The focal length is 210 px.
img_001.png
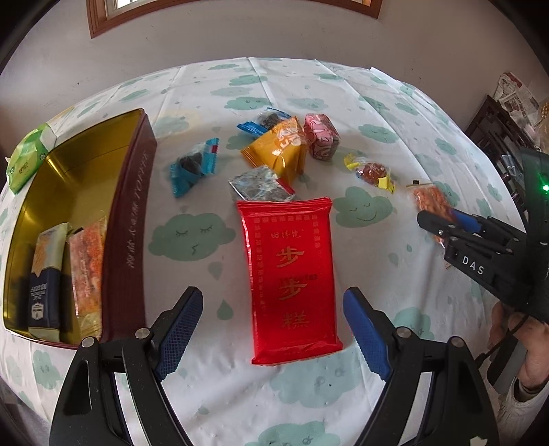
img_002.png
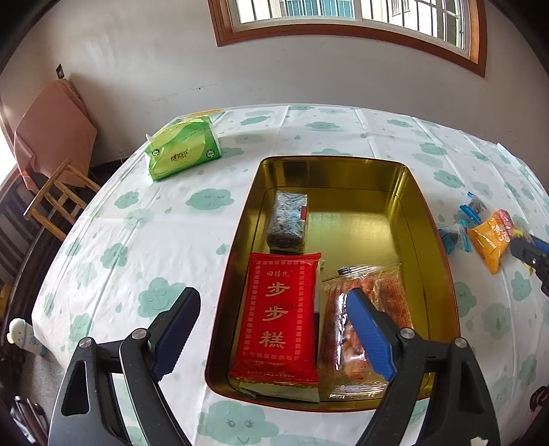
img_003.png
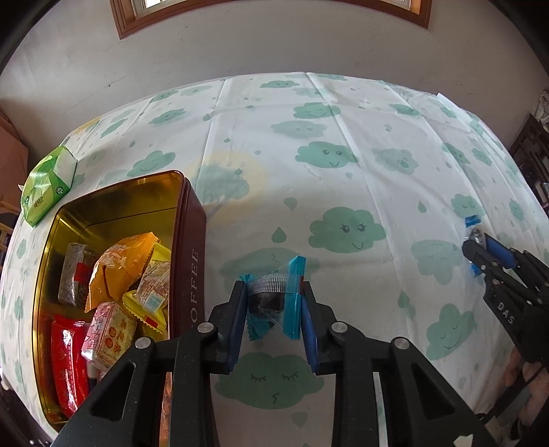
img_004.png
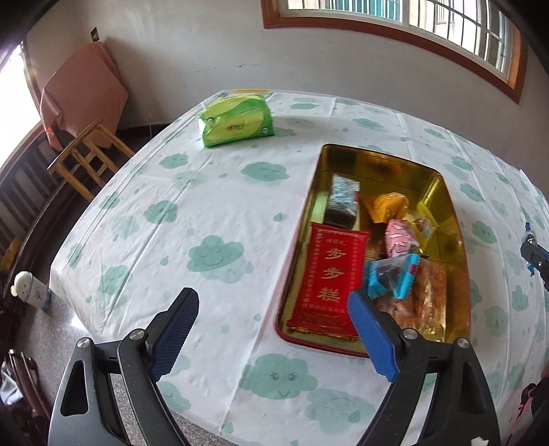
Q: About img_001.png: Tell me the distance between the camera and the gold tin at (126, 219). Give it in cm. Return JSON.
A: {"estimate_cm": 13}
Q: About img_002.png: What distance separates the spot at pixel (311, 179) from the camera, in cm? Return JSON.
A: {"estimate_cm": 25}
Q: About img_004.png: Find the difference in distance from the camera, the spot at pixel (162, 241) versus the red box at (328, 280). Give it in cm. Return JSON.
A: {"estimate_cm": 8}
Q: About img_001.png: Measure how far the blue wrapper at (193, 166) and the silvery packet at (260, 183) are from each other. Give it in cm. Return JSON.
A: {"estimate_cm": 6}
